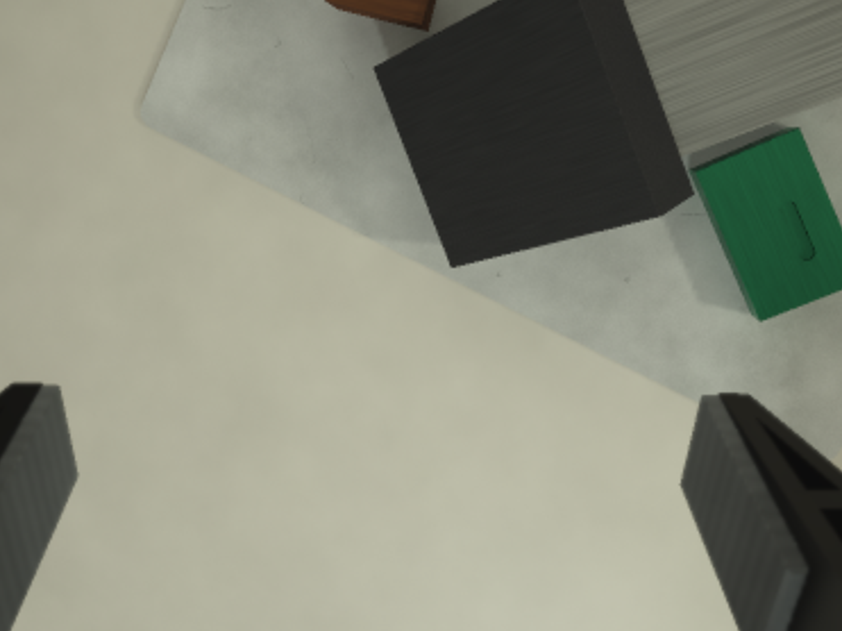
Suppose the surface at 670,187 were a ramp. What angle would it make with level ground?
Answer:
53 deg.
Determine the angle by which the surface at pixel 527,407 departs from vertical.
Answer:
90 deg.
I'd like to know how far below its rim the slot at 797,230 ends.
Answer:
0.003 metres.
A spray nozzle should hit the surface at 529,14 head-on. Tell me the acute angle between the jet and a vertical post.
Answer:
37 deg.
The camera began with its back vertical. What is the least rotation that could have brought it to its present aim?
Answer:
76 deg.
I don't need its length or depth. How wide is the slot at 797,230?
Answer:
0.008 metres.
